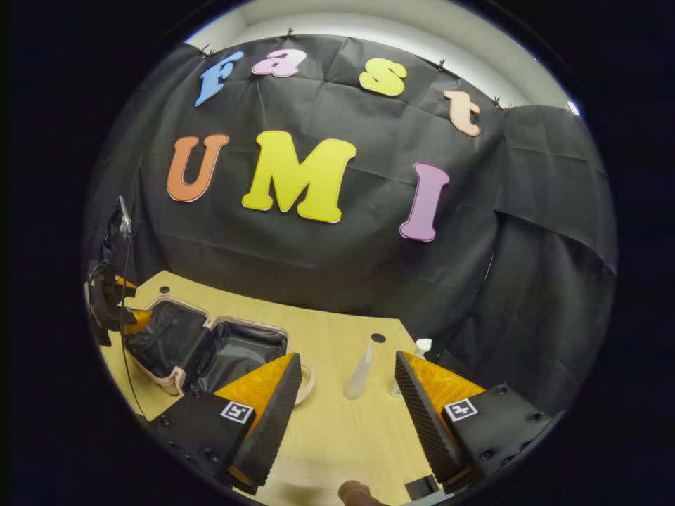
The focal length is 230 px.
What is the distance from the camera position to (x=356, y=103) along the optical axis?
0.651 metres

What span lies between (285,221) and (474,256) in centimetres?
79.0

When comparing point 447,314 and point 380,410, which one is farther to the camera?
point 447,314

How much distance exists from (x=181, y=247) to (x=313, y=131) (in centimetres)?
73.3

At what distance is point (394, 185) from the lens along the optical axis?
725 millimetres

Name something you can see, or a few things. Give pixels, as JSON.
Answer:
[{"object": "table", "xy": [334, 429]}]

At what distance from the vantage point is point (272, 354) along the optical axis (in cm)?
51.7

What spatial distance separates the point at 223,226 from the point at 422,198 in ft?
2.433

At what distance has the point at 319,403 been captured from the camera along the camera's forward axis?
381 mm

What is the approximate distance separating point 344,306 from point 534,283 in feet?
2.656

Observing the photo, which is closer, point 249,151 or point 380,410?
point 380,410

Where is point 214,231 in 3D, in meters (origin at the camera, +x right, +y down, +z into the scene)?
(-0.469, -0.094, 0.742)

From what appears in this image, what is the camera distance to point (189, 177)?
2.265 feet

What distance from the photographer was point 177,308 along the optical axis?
0.538 meters

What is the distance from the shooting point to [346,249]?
771 mm

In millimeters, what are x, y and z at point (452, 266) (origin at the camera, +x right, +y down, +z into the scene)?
(481, 64, 830)

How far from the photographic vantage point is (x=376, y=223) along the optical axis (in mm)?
754
